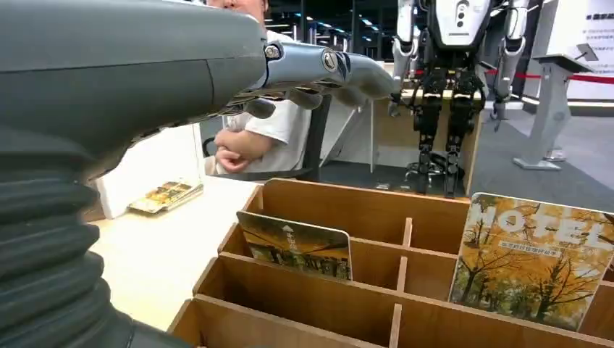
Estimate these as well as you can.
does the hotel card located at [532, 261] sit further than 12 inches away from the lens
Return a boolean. False
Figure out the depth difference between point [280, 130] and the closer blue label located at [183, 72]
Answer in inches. Not in the image
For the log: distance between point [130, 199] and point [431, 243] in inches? 17.6 inches
